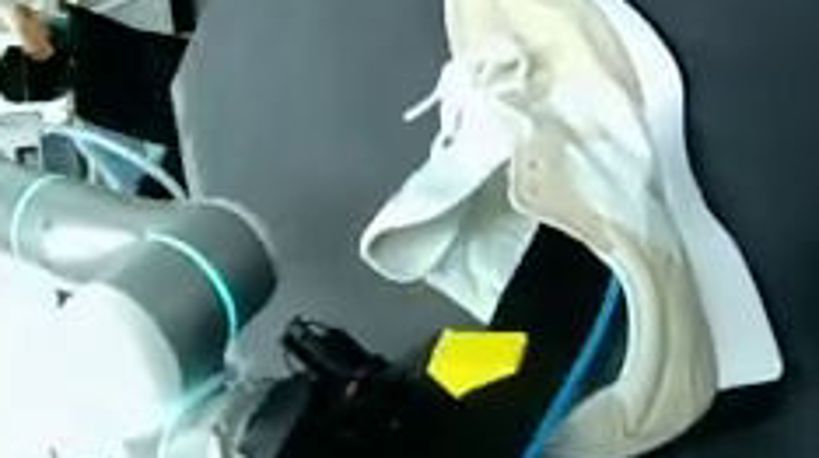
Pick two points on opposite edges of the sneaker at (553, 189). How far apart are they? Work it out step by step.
Physical span ~ 20.5 cm
Endpoints: (443, 77), (744, 384)
Span in pixels = sqrt((744 - 443)**2 + (384 - 77)**2) = 430 px
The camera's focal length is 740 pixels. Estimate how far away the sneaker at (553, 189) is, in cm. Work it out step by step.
Distance = focal length * physical span / span in pixels = 740 * 20.5 / 430 = 35.3 cm
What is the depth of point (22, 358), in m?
2.760
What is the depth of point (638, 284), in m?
0.302
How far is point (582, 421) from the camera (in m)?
0.304
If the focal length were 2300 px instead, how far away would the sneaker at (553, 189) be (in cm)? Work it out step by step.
Distance = focal length * physical span / span in pixels = 2300 * 20.5 / 430 = 109.7 cm
